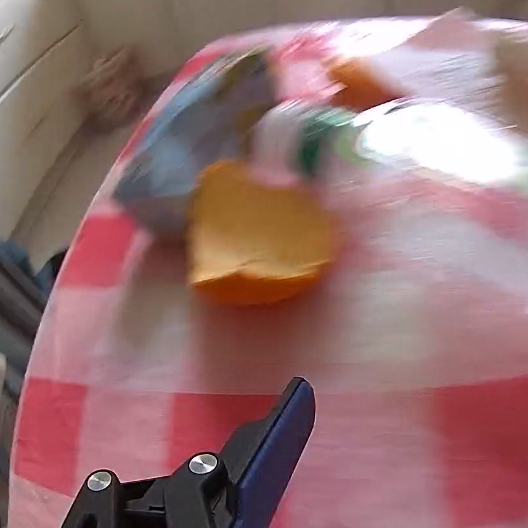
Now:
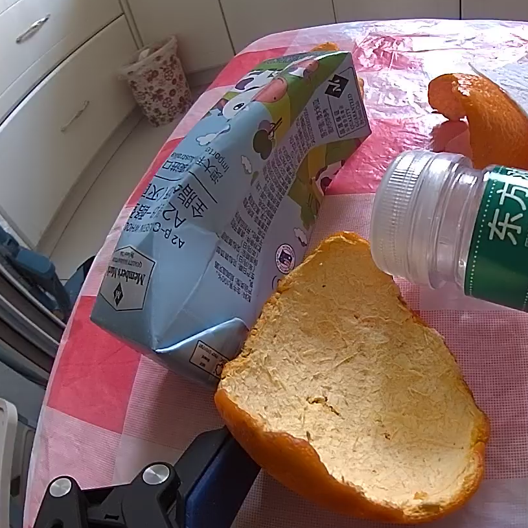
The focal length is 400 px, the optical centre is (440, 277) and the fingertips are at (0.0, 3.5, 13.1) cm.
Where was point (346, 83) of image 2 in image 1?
[269, 66]
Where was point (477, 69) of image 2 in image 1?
[368, 53]
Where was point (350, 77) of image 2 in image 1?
[271, 62]
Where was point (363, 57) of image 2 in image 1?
[289, 51]
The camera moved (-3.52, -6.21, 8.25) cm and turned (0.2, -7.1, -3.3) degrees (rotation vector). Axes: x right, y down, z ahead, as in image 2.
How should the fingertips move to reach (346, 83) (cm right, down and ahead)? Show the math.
Same point in image 1: (269, 66)
Lens distortion: too large to triangulate
Depth: about 13.7 cm
Right of the camera: about -3.6 cm
Down from the camera: about -7.4 cm
Offset = (right, down, depth) - fingertips = (-3.6, -7.4, 13.7) - (0.0, 3.5, 13.1) = (-3.6, -10.9, 0.6) cm
Between the fingers? no
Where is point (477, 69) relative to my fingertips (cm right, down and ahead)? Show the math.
Same point in image 1: (368, 53)
Lens distortion: too large to triangulate
Depth: about 20.8 cm
Right of the camera: about 2.1 cm
Down from the camera: about -12.0 cm
Offset = (right, down, depth) - fingertips = (2.1, -12.0, 20.8) - (0.0, 3.5, 13.1) = (2.1, -15.5, 7.7) cm
Between the fingers? no
